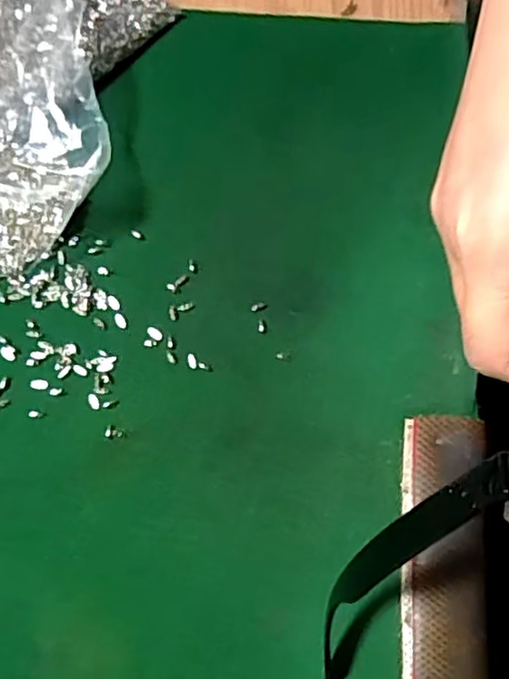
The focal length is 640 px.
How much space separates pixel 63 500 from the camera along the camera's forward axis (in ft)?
0.876

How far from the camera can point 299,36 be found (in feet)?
1.141

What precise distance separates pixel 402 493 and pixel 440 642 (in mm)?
61

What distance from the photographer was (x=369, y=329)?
29.2cm

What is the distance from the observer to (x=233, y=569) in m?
0.257

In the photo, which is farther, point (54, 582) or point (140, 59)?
point (140, 59)

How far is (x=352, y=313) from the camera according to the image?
0.295 meters

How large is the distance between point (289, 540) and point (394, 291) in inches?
4.77

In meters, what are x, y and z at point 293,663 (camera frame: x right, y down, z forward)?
(0.016, 0.133, 0.243)

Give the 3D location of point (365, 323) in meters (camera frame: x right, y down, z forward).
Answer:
(0.050, -0.004, 0.293)

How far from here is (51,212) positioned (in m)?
0.304

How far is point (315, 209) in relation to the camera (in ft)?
1.041

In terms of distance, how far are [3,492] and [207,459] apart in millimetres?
88

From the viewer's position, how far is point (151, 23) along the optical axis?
33.9 centimetres

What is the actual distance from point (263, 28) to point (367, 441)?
21.2cm

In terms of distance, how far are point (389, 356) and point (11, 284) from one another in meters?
0.173

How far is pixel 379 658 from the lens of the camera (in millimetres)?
246

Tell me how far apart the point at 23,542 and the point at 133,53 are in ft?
0.773

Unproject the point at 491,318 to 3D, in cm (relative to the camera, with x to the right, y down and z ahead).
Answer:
(6.0, -0.4, 16.6)
